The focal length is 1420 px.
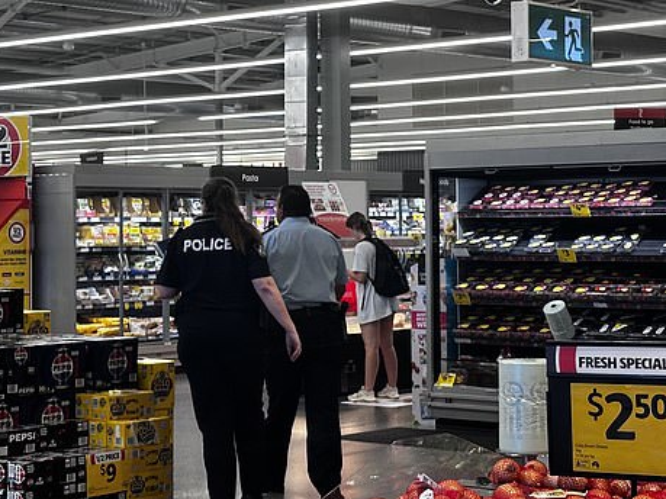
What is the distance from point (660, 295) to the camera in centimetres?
797

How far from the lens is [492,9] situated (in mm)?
22306

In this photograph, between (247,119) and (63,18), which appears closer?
(63,18)

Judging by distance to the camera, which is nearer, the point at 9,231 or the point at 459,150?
the point at 459,150

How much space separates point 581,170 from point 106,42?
55.9 ft

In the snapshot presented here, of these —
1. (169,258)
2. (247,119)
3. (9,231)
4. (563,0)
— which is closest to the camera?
(169,258)

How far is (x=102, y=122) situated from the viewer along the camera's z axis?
2726cm

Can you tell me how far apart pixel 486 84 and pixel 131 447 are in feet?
56.0

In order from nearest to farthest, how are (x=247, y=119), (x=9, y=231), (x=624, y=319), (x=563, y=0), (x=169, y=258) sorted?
(x=169, y=258) → (x=624, y=319) → (x=9, y=231) → (x=563, y=0) → (x=247, y=119)

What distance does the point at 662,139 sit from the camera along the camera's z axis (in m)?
7.75

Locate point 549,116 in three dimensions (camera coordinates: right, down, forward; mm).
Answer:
(3870, -2376, 25390)

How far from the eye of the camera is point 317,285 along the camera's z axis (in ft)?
23.4

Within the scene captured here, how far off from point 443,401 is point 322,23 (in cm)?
873

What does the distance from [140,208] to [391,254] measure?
428cm

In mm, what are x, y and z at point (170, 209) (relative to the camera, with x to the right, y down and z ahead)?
(-1708, -419, 14904)

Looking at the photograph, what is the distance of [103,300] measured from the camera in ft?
46.8

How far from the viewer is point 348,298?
13502 mm

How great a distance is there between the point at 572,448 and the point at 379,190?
38.5 ft

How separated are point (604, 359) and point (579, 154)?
14.0ft

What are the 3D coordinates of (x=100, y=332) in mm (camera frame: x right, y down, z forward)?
(-2306, 829, 14065)

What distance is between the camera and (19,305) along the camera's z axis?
7157 mm

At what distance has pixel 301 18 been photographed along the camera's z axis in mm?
16013

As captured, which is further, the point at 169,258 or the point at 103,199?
the point at 103,199
